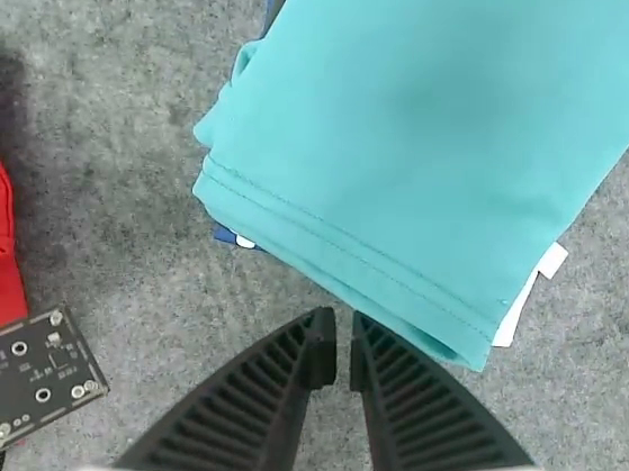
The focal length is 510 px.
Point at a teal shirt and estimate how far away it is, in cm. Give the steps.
Pixel: (450, 117)
Endpoints: (282, 7), (579, 212)
Span in pixels = √((579 − 282)² + (212 − 7)²) = 361 px
Actual span ≈ 14.0 cm
Distance from the camera = focal length × actual span ÷ span in pixels = 510 × 14.0 ÷ 361 = 19.8 cm
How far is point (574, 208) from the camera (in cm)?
20.1
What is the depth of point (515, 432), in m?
0.293
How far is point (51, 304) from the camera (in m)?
0.264
